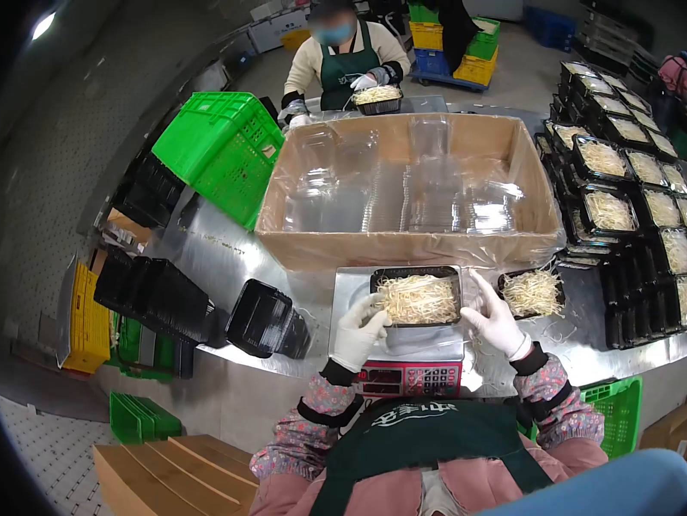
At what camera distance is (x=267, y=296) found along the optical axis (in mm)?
704

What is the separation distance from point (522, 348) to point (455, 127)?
0.65 metres

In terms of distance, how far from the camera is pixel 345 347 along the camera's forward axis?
390 millimetres

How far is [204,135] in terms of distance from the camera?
0.64 m

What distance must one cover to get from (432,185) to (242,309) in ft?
2.11

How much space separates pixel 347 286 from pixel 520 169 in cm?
60.2

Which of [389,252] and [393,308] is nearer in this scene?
[393,308]

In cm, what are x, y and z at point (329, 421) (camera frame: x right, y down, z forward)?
(-2.8, 25.6, 36.0)

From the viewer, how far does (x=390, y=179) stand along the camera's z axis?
89.3cm

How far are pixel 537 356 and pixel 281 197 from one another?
73.5 centimetres

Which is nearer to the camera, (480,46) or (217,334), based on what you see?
(217,334)

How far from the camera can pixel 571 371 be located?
0.46 meters

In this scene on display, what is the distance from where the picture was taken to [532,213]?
0.56 m

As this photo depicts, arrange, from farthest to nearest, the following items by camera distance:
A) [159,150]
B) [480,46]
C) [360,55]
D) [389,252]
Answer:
[480,46] > [360,55] > [159,150] > [389,252]

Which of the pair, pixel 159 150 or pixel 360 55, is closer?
pixel 159 150

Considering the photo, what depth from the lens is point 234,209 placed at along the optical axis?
81.2 cm

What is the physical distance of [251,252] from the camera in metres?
0.90

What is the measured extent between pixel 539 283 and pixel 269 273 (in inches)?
30.78

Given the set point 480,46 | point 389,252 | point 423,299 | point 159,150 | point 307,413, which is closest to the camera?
point 307,413

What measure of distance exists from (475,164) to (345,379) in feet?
2.45

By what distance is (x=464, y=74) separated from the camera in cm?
197.0

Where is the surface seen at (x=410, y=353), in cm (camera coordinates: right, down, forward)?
(14.2, 20.7, 53.1)

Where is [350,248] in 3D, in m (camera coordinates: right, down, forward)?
(0.016, -0.021, 0.609)
